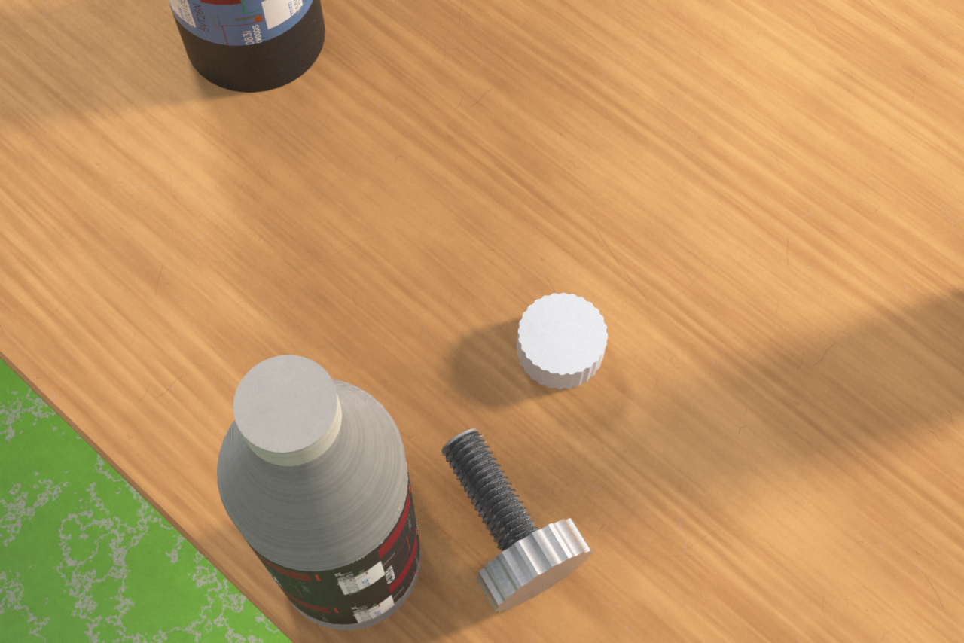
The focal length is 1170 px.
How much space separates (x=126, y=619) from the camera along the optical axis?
4.062ft

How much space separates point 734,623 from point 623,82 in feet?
0.938

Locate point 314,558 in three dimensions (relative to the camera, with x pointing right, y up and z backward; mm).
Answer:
(-55, -77, -381)

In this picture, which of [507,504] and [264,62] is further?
[264,62]

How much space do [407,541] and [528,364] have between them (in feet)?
0.421

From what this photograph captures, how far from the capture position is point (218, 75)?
61.2 centimetres

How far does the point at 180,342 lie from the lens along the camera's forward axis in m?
0.561

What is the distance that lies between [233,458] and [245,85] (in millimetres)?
297

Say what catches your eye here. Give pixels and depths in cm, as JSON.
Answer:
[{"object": "cap", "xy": [561, 340], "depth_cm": 54.3}, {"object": "bottle", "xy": [321, 492], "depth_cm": 36.1}]

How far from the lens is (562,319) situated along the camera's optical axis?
547 millimetres

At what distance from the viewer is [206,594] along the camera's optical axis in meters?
1.250

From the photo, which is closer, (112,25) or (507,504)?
(507,504)

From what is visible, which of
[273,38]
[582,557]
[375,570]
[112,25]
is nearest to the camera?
[375,570]

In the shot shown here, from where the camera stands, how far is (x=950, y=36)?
640mm

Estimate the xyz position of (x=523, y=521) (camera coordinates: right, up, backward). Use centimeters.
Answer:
(1.7, -8.5, -49.7)

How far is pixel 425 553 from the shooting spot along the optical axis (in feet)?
1.708

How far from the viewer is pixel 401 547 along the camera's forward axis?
0.436m

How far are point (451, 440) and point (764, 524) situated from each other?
147mm
